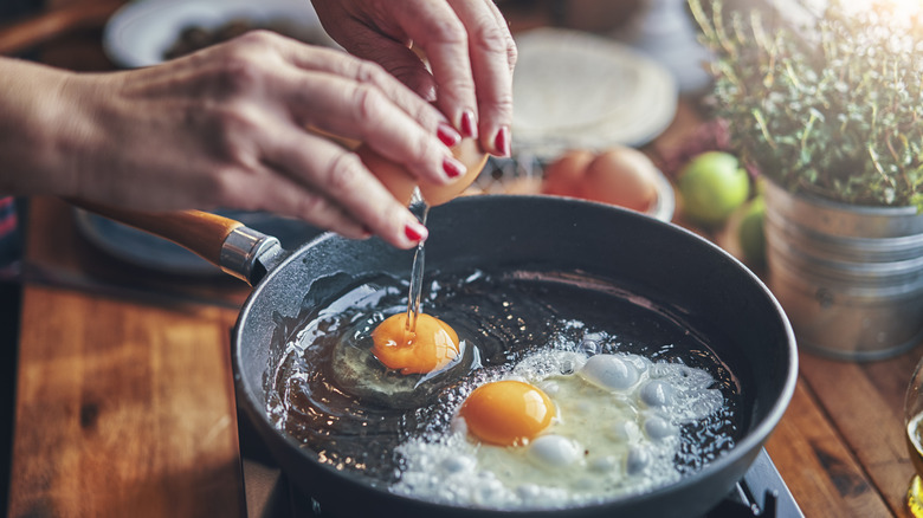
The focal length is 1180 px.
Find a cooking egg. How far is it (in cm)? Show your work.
Pixel: (563, 445)
Edges: (391, 487), (720, 393)
Size in pixels = sqrt((720 - 391)^2 + (487 - 393)^2) = 342 px
Actual size: about 16.1 cm
Depth = focal length * actual size / size in pixels = 1180 * 16.1 / 342 = 55.5 cm
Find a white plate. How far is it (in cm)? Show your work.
Pixel: (586, 94)
Edges: (512, 89), (676, 99)
Size in pixels = sqrt((676 - 512)^2 + (99 - 89)^2) = 164 px
Actual size: about 14.1 cm
Depth = focal length * actual size / size in pixels = 1180 * 14.1 / 164 = 101.5 cm
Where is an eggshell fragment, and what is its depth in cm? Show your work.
Pixel: (427, 190)
Edges: (375, 175), (483, 168)
Size in pixels = sqrt((483 - 375)^2 + (175 - 168)^2) = 108 px
Actual size: about 4.8 cm
Depth = focal length * actual size / size in pixels = 1180 * 4.8 / 108 = 52.4 cm
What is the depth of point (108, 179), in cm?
48.0
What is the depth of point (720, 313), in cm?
60.5
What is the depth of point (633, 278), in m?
0.643
